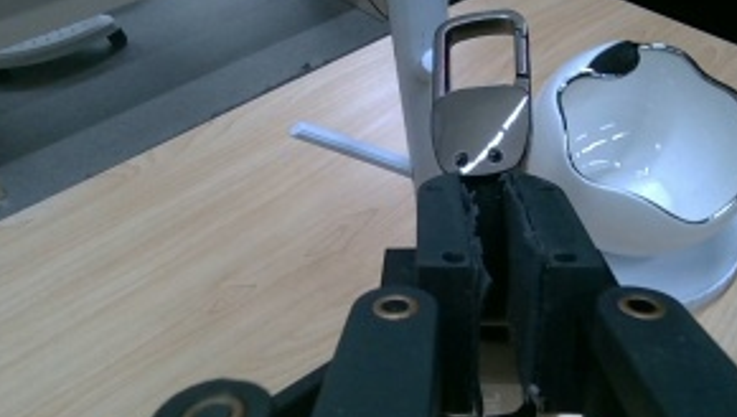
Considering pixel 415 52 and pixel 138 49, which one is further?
pixel 138 49

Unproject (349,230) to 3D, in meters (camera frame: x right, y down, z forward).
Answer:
(-0.012, 0.015, 0.397)

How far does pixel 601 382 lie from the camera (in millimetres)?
73

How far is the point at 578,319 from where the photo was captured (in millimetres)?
77

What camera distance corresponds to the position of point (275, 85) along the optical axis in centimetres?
158.8

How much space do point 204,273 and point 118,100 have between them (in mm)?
1409

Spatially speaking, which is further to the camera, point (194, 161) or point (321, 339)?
point (194, 161)

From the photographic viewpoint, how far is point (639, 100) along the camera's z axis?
1.131 ft

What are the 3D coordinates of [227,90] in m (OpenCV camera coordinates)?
(-0.392, -0.334, 1.592)

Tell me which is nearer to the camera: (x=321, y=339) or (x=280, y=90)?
(x=321, y=339)

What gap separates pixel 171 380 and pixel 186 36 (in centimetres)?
168.7

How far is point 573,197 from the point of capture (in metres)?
0.288

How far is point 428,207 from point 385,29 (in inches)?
67.78

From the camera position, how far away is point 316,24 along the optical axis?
5.897ft

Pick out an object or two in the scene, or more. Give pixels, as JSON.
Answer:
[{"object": "silver carabiner clip", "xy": [479, 100]}]

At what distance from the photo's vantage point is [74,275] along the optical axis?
0.404 m

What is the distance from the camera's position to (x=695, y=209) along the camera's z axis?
32.2cm

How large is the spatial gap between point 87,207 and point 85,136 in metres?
1.215
